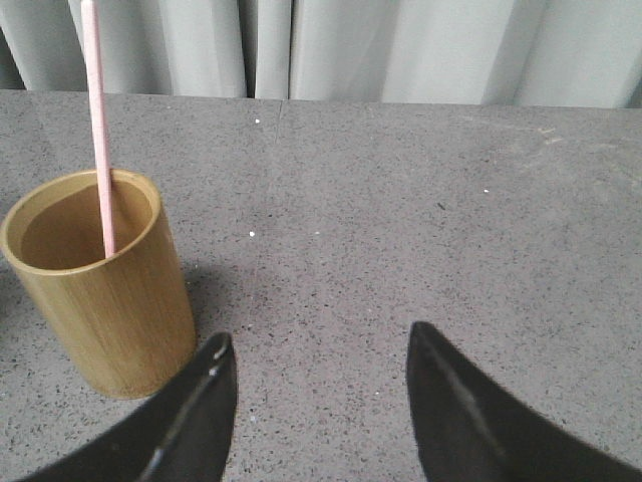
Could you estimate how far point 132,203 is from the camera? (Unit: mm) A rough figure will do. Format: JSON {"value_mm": 295}
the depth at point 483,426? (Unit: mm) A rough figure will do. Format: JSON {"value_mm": 72}
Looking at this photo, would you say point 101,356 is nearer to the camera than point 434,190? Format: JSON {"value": true}
